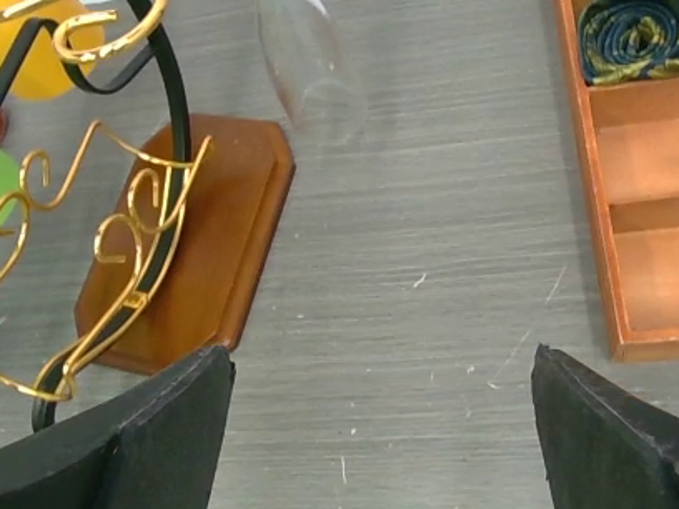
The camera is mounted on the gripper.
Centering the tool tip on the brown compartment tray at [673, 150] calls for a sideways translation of 7.8 inches to the right.
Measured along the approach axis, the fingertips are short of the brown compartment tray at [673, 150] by 10.9 inches.
